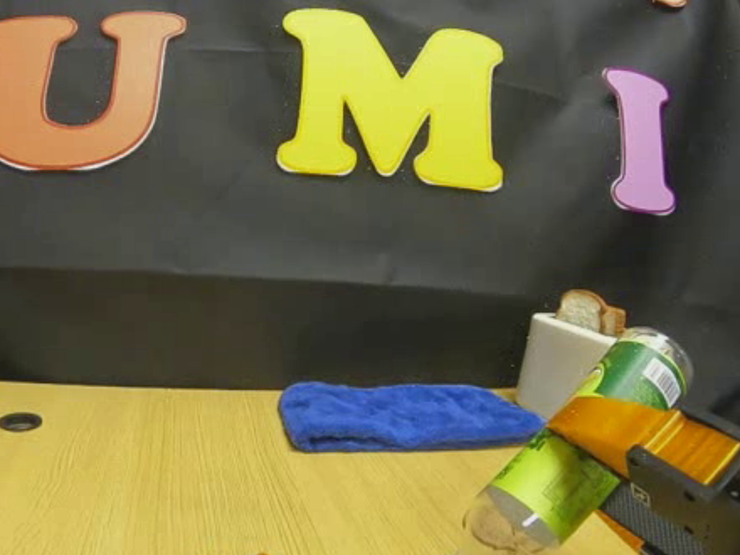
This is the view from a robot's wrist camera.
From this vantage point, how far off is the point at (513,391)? Around 82.5 cm.
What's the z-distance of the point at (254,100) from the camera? Around 71.0 cm.
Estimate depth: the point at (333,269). Around 73.4 cm.
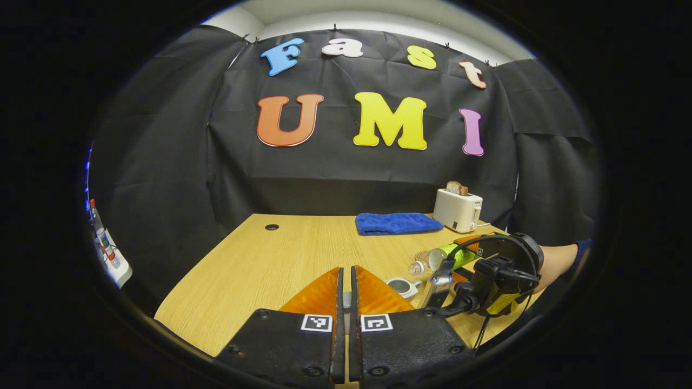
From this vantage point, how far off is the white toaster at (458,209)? Around 55.2 cm.
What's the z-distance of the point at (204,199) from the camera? Around 60.8 cm.
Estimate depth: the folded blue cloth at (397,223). Around 61.6 cm.
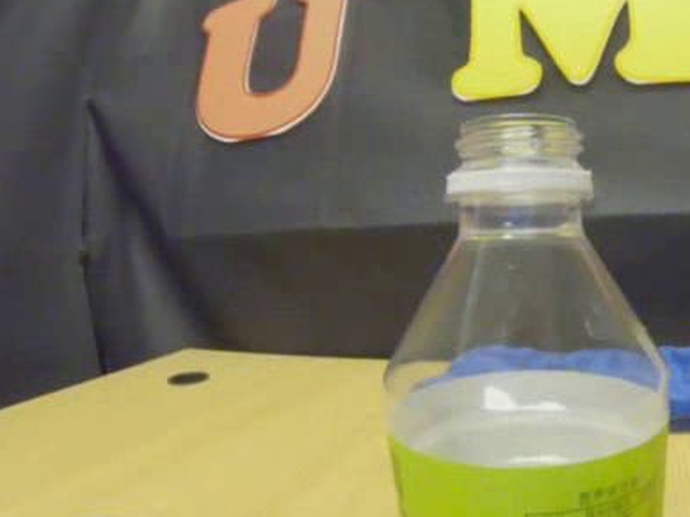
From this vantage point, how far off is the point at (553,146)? Around 10.9 cm.
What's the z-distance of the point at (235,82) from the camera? Around 92.3 cm.
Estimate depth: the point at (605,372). Around 9.5 cm.
